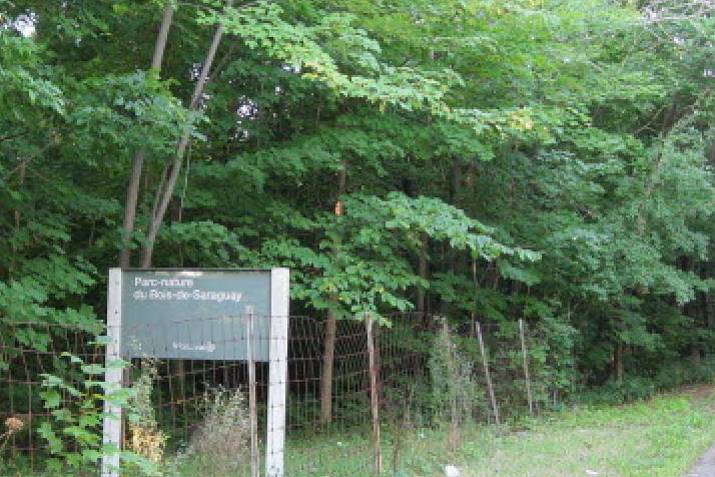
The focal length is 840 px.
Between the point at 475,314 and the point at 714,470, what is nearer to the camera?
the point at 714,470

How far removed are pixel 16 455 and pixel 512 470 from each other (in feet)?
17.0

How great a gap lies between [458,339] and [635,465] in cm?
388

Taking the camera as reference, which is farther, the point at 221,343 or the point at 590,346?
the point at 590,346

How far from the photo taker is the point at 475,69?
40.7 feet

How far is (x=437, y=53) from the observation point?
12.1m

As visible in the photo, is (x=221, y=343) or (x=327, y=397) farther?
(x=327, y=397)

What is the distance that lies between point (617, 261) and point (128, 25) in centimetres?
1061

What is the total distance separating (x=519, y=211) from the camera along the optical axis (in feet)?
51.5

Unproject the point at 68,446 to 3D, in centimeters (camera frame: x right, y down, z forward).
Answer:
(-206, 148, 586)

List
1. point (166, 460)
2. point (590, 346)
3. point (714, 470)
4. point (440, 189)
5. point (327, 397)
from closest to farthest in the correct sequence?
1. point (166, 460)
2. point (714, 470)
3. point (327, 397)
4. point (440, 189)
5. point (590, 346)

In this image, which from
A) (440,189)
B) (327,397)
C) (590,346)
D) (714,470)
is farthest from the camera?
(590,346)

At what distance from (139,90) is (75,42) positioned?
230cm

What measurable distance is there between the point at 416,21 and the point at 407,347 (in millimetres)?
5167

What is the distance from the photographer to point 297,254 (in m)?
11.2

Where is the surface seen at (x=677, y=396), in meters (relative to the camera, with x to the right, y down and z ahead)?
(7.17, 3.55, 19.34)

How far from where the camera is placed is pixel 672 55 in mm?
19268

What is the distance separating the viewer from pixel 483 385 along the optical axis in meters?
13.5

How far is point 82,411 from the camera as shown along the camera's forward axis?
14.8ft

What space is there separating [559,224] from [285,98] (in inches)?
243

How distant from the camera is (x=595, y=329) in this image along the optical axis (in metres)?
20.0

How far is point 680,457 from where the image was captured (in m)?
10.2

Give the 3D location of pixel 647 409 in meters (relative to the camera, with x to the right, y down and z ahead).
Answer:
(5.45, 3.22, 16.19)
